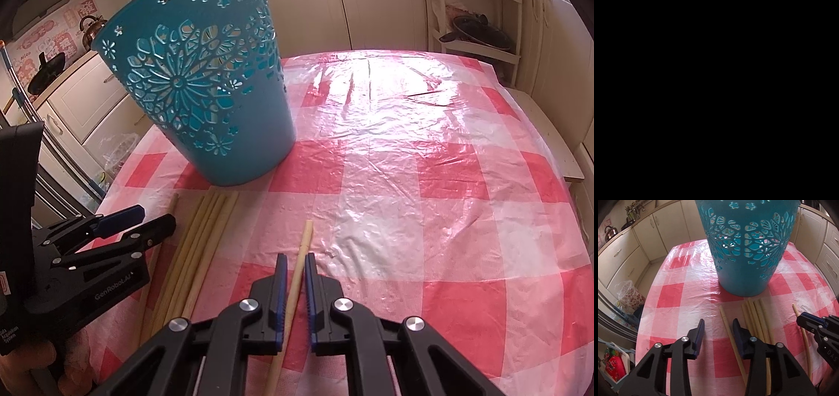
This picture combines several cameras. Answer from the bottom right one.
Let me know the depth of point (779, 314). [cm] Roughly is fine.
approx. 13 centimetres

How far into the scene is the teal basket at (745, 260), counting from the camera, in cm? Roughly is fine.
approx. 9 centimetres

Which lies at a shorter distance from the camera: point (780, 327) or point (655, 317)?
point (780, 327)

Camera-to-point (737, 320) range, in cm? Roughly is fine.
approx. 11 centimetres

